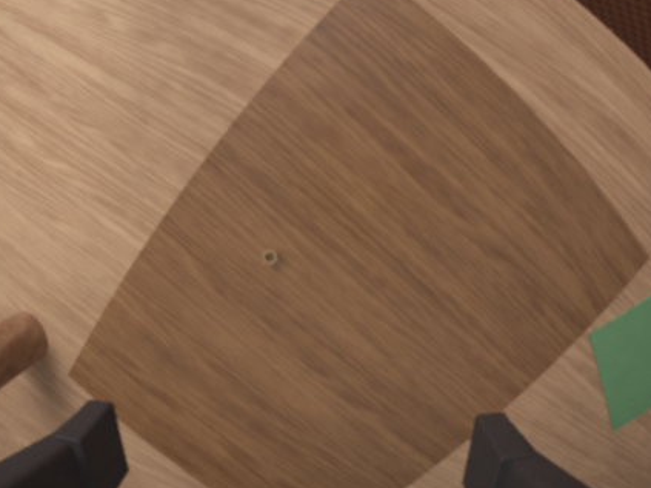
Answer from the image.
Are the camera and the tile @ (x=650, y=351) more than 220 millimetres apart? Write 1 for yes and 0 for no.
1

how far apart the point at (x=588, y=297) and the nut @ (x=267, y=259)
No need to be exact.
Approximately 233 millimetres.

How much farther than the point at (x=434, y=37) is the point at (x=470, y=422) from the camera? No need to be exact.
Approximately 53 millimetres.

Which lies at a shorter distance from the camera: the point at (x=73, y=353) or the point at (x=588, y=297)?
The point at (x=588, y=297).

